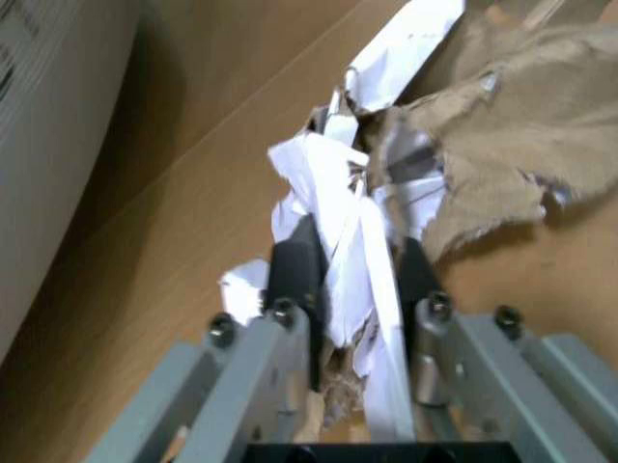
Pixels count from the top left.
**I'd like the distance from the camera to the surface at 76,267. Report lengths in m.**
0.19 meters

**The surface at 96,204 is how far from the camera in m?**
0.21 meters

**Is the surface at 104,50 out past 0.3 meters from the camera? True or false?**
False

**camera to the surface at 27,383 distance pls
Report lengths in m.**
0.17 meters

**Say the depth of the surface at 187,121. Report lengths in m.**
0.22 meters

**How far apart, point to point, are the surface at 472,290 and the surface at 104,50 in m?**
0.22 meters

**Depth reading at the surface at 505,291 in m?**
0.14 meters

